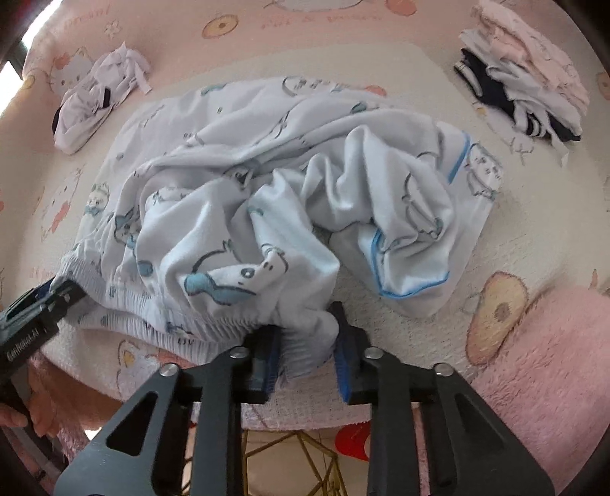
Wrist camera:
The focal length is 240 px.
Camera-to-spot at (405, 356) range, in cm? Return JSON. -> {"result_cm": 13.4}
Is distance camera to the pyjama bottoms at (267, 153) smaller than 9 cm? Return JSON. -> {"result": false}
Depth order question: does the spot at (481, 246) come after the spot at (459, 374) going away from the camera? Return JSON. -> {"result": true}
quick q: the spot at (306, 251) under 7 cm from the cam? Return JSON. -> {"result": false}
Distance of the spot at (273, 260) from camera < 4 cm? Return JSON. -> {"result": false}
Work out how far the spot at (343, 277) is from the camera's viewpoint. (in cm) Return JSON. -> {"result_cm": 15.3}
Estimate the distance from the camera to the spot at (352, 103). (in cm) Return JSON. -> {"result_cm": 13.8}
